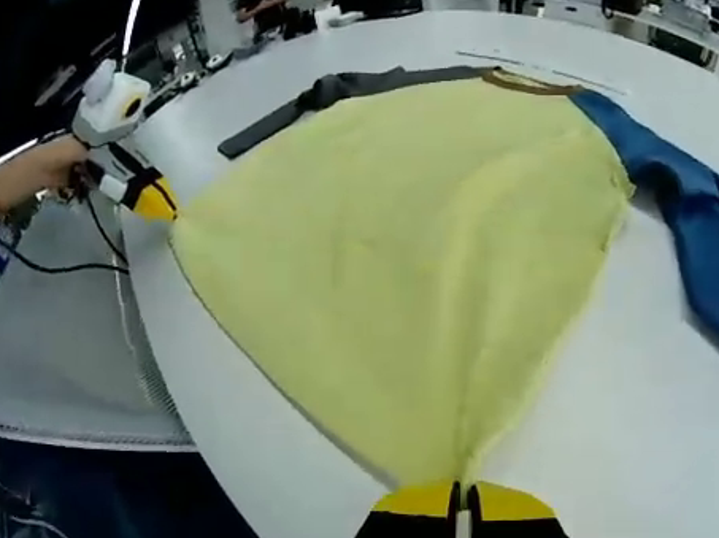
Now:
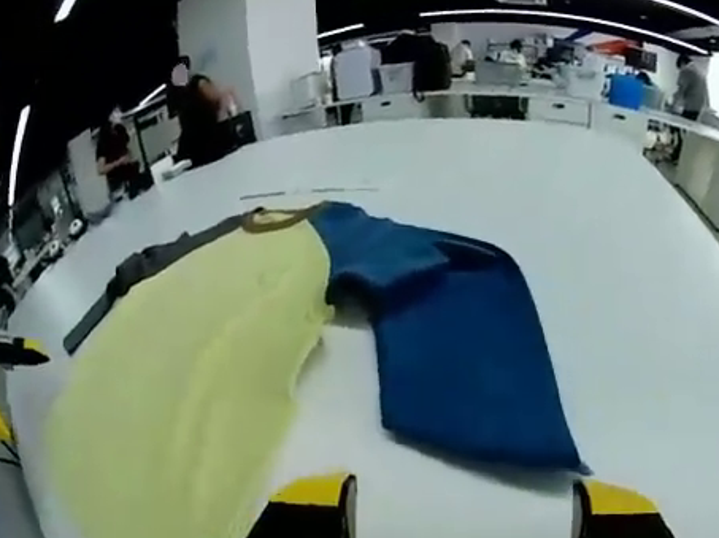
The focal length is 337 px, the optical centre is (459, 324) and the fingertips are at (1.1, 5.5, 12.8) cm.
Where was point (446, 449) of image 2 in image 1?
out of view
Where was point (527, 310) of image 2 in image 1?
out of view
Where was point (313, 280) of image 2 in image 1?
[601, 153]
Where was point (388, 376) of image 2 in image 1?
[693, 270]
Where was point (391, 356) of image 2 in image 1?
[692, 254]
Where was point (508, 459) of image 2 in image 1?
out of view
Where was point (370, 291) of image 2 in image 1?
[678, 189]
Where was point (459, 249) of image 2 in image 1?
out of view
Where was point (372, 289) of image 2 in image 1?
[679, 188]
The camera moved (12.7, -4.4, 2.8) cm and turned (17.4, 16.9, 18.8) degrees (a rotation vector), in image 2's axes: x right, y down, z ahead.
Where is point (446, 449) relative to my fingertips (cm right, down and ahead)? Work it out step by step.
Same point in image 1: out of view, so can't triangulate
Depth by eye ≈ 16.6 cm
Right of the camera ≈ -0.7 cm
Down from the camera ≈ 6.5 cm
From the fingertips = (right, down, depth) - fingertips = (-0.7, 6.5, 16.6) - (1.1, 5.5, 12.8) = (-1.8, 1.0, 3.8) cm
Between the fingers? no
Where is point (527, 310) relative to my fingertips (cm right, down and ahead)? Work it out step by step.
Same point in image 1: out of view, so can't triangulate
Depth by eye ≈ 23.2 cm
Right of the camera = (x - centre x) · depth / focal length = (527 - 459) · 23.2 / 337 = 4.7 cm
Down from the camera = (y - centre y) · depth / focal length = (310 - 324) · 23.2 / 337 = -1.0 cm
From the fingertips = (right, down, depth) - fingertips = (4.7, -1.0, 23.2) - (1.1, 5.5, 12.8) = (3.6, -6.5, 10.4) cm
Between the fingers? no
